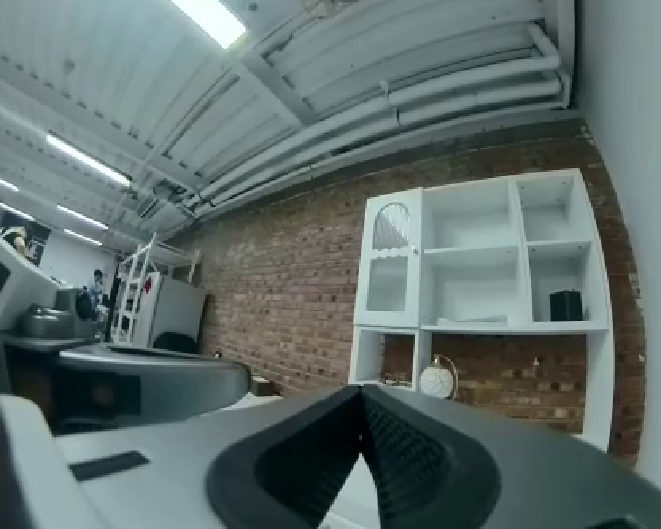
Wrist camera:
1. how far apart the round clock at [434, 382] and pixel [501, 123]
Answer in m.
Looks like 1.57 meters.
2. am i right that pixel [453, 364] is further from camera than pixel [560, 320]
Yep
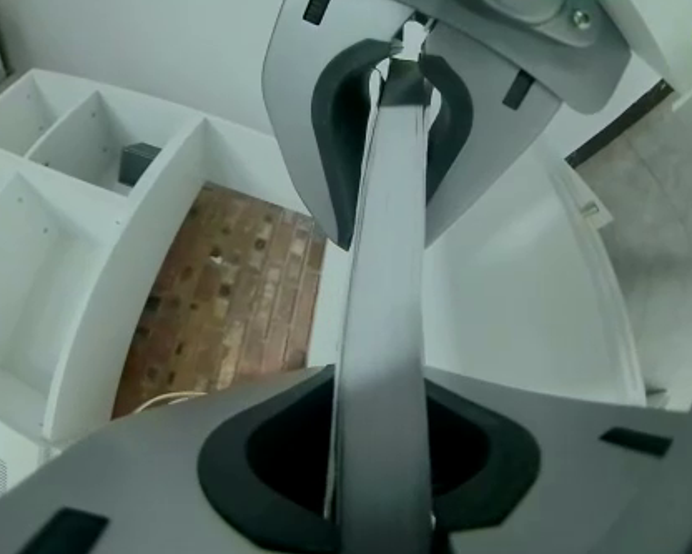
3. how far apart pixel [223, 368] and pixel [318, 240]
Answer in m.
Looks like 0.49 meters.
4. am i right that pixel [318, 240] is further from camera than pixel [238, 165]
Yep
